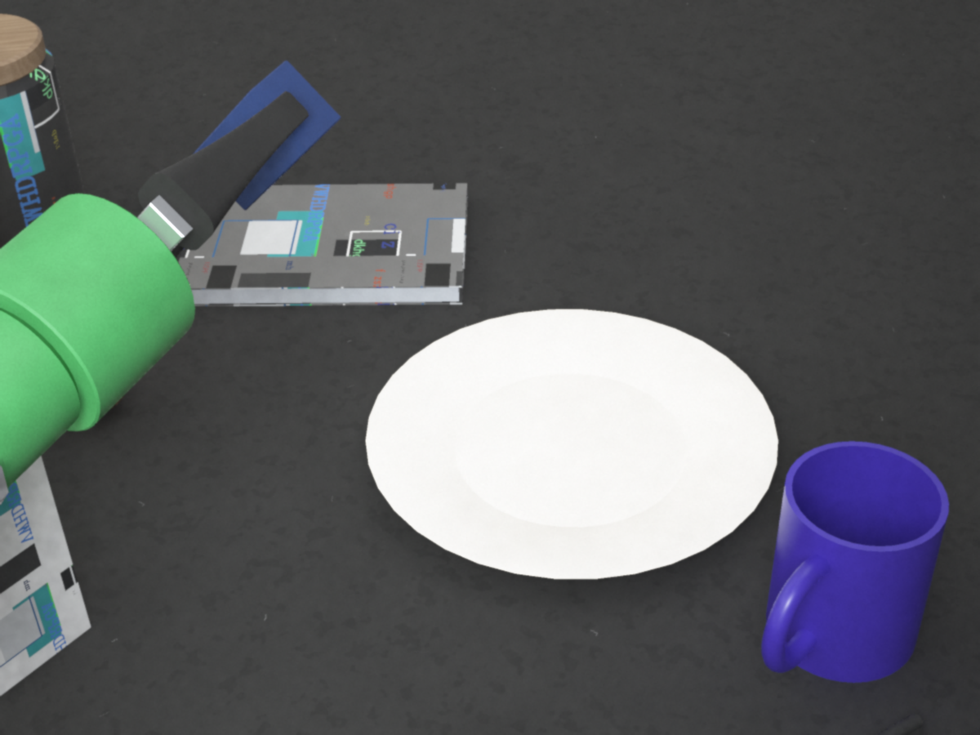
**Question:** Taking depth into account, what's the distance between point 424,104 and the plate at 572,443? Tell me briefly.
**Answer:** About 41.3 cm, straight-line.

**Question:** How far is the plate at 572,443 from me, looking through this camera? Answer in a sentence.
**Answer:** Its depth is about 76.3 cm.

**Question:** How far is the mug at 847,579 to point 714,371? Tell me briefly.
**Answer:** Roughly 21.6 cm in a straight line.

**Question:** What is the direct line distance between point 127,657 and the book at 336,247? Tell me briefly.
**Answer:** About 33.2 cm.

